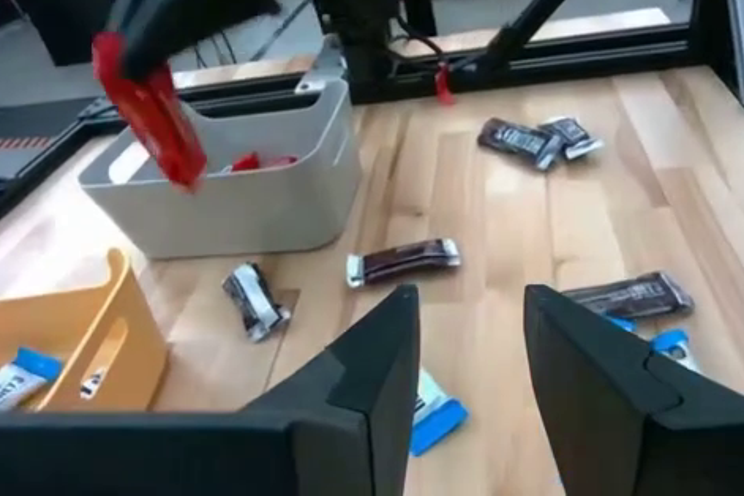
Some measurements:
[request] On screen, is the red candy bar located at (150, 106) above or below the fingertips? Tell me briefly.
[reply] In the picture, the red candy bar located at (150, 106) is above the fingertips.
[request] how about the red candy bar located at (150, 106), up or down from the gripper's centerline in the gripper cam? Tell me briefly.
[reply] Looks like up.
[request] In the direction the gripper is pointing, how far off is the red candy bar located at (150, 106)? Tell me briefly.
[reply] 151 millimeters forward.
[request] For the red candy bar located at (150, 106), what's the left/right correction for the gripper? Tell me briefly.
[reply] My estimate is 143 millimeters to the left.
